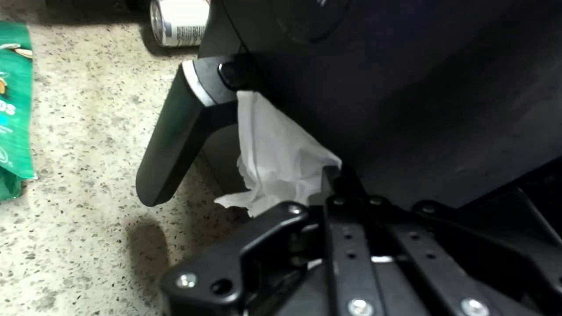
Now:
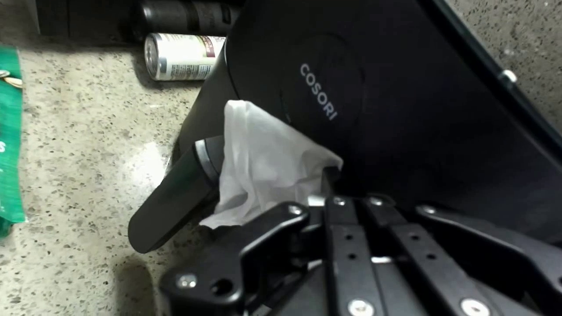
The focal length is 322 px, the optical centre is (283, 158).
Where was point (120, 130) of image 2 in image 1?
[130, 95]
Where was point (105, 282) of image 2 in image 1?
[118, 241]
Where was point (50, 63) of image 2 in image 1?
[59, 35]
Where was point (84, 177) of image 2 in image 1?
[95, 141]
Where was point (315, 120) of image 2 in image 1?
[308, 18]
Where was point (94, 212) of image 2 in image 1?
[106, 174]
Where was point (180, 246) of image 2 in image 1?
[194, 206]
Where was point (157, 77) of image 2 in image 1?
[164, 42]
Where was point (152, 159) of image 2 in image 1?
hidden
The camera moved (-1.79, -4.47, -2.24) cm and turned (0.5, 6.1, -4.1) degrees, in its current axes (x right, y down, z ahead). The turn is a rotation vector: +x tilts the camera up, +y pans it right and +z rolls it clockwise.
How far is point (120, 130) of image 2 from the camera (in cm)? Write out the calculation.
In image 1: (130, 95)
Lens distortion: small
With the camera's turn undone = (130, 95) rotated by (-0.5, -6.1, 4.1) degrees = (91, 82)
Shift in y = 82 - 130 = -48 px
Pixels from centre = 82 - 158 = -76 px
Depth = (focal length · move down - pixels from centre · move ahead) / shift = (322 · (-4.47) - (-76) · (-2.24)) / (-48) = (-1439.34 - 170.24) / (-48) = -1609.58 / (-48) = 33.5 cm
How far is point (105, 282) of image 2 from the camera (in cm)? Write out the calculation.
In image 1: (118, 241)
Lens distortion: small
With the camera's turn undone = (118, 241) rotated by (-0.5, -6.1, 4.1) degrees = (65, 235)
Shift in y = 235 - 282 = -47 px
Pixels from centre = 235 - 158 = 77 px
Depth = (focal length · move down - pixels from centre · move ahead) / shift = (322 · (-4.47) - 77 · (-2.24)) / (-47) = (-1439.34 - (-172.48)) / (-47) = -1266.86 / (-47) = 27.0 cm
